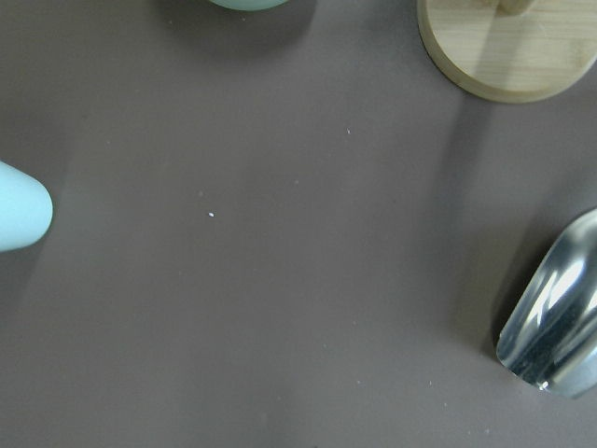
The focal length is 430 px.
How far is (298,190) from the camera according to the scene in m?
0.340

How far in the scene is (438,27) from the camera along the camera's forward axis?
0.337 meters

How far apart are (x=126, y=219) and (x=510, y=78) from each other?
31.8cm

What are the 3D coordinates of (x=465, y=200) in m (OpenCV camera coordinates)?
(0.130, -0.018, 0.338)

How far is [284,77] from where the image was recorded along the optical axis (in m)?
0.347

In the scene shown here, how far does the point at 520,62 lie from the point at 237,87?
0.728ft

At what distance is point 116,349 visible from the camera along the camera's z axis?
1.096 ft

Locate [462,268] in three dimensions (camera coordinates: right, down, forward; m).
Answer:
(0.126, 0.035, 0.334)

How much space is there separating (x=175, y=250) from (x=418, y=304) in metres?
0.193

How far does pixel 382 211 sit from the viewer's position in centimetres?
33.8

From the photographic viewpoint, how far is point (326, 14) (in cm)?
35.0

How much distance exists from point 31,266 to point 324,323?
235 mm

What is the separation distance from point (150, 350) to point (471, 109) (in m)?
0.315

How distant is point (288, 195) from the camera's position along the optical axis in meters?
0.340

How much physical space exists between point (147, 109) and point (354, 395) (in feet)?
0.909

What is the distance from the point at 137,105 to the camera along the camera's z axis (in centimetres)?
34.7

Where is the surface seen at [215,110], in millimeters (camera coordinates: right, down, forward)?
(-67, -90, 346)

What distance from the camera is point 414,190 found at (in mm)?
339
